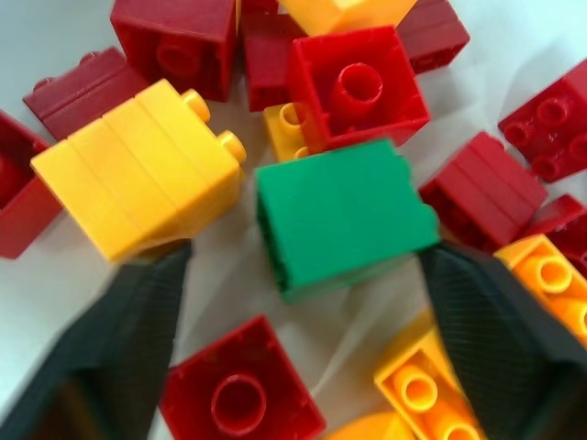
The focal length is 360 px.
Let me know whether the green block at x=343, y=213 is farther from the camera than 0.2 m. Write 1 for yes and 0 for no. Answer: 0
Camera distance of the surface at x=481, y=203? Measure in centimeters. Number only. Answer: 11.3
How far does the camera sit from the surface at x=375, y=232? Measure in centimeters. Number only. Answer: 8.8
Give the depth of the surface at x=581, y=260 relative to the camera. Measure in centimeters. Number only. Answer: 10.9
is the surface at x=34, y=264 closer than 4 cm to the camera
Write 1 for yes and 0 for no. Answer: 0
